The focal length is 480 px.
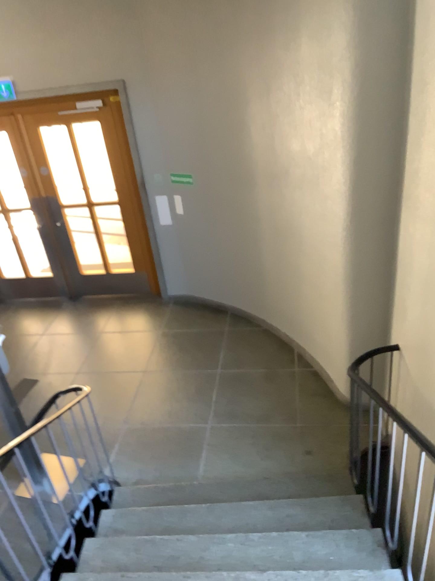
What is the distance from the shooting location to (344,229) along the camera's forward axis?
3283 millimetres

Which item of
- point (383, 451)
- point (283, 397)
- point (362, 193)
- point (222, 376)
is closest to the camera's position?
point (383, 451)

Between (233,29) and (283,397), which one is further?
(283,397)

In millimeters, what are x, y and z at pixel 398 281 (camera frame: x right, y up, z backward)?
(1194, 18, -3174)

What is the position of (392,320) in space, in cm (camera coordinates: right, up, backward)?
(121, -25, -335)

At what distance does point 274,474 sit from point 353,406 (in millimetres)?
958

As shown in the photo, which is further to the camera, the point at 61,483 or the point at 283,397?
the point at 283,397

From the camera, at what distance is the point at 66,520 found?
11.1 feet

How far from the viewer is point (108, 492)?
11.2ft

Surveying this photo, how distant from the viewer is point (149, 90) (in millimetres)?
4836

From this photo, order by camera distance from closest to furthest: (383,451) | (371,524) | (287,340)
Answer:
1. (383,451)
2. (371,524)
3. (287,340)

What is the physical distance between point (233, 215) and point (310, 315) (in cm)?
127

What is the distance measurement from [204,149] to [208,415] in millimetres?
2472

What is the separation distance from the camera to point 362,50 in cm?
272

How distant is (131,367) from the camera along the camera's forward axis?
4.76 metres

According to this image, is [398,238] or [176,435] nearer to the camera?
[398,238]

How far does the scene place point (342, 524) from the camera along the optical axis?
2.65m

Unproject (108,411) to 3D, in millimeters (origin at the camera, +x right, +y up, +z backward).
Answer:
(-949, -1113, -4266)

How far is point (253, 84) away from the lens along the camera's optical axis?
3.84 meters

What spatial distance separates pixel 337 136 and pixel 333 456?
2.23 metres

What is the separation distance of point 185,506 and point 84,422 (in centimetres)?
138

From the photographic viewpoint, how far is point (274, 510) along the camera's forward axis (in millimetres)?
2881

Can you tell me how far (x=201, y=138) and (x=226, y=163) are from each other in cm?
36
